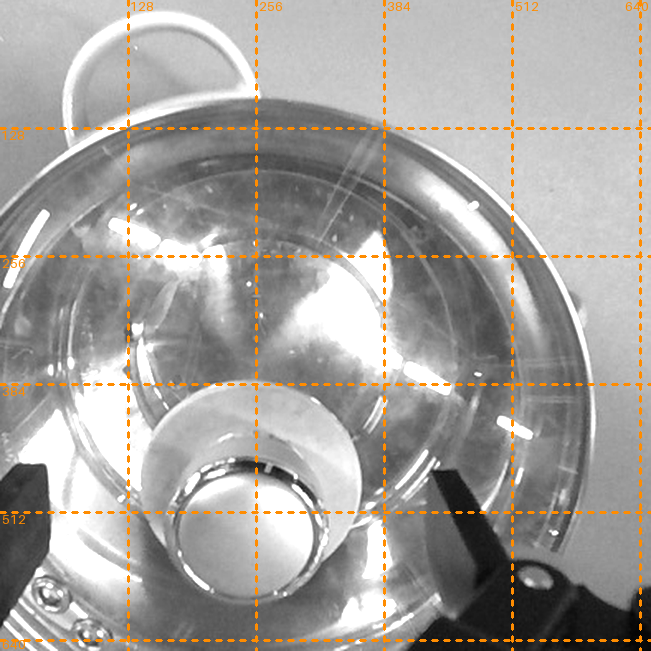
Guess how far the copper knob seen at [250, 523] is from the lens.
0.180 m.
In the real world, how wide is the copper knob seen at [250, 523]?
0.039 m.
